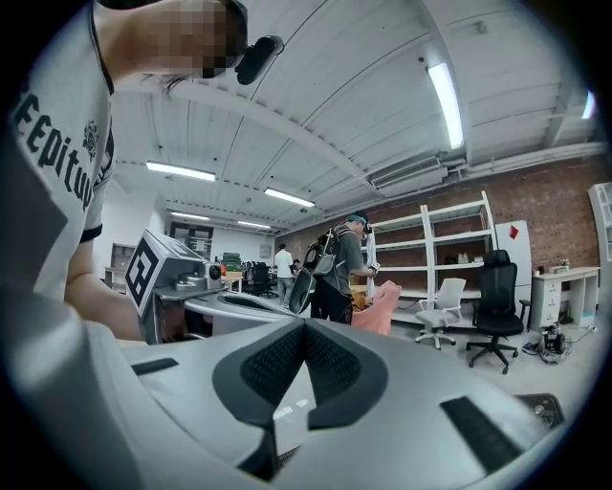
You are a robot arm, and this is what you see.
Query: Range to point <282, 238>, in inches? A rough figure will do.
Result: 216 inches
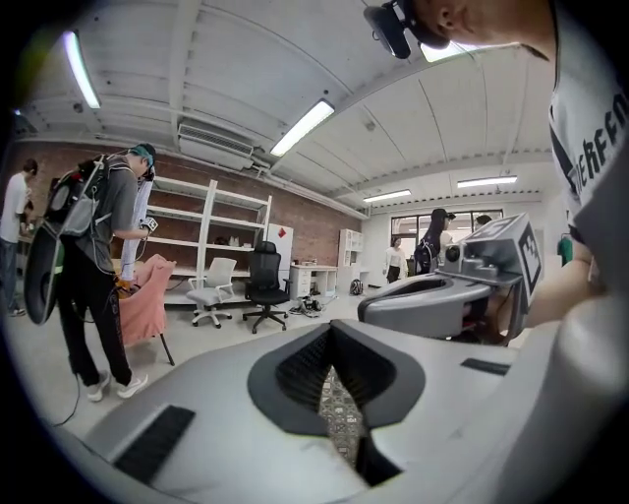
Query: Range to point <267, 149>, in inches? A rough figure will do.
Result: 81 inches
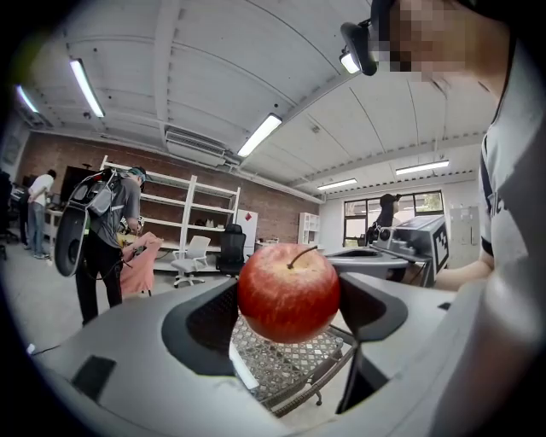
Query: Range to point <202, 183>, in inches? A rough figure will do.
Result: 100 inches
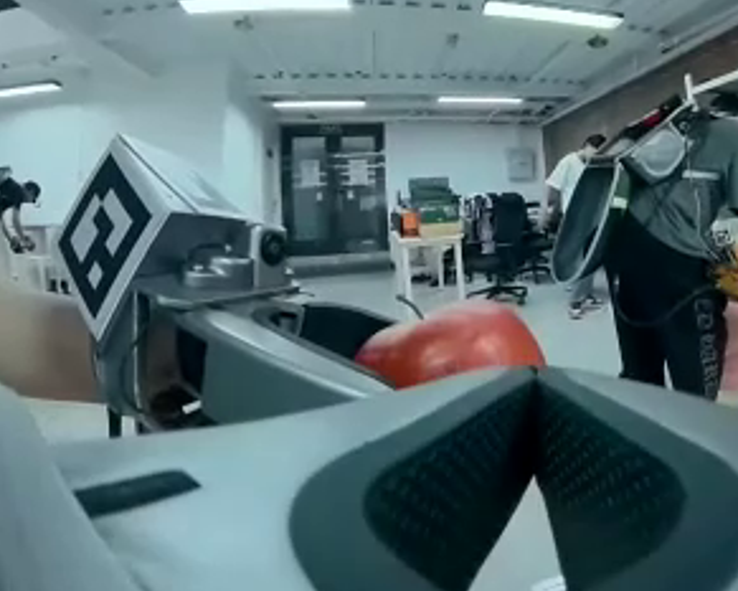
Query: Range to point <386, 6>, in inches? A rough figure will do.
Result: 99 inches
